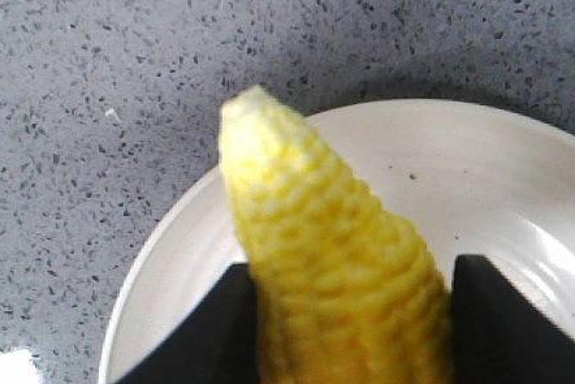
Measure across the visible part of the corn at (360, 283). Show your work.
Physical size ~ 3.1 cm
Edge pixels: (259, 303), (436, 269)
Size in pixels = sqrt((436 - 259)**2 + (303 - 269)**2) = 180 px
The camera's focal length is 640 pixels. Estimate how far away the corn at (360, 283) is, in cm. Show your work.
Depth = focal length * physical size / size in pixels = 640 * 3.1 / 180 = 11.0 cm
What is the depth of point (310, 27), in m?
0.213
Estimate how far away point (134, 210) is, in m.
0.224
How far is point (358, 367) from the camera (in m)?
0.105
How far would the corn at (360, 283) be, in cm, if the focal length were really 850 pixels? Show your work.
Depth = focal length * physical size / size in pixels = 850 * 3.1 / 180 = 14.6 cm
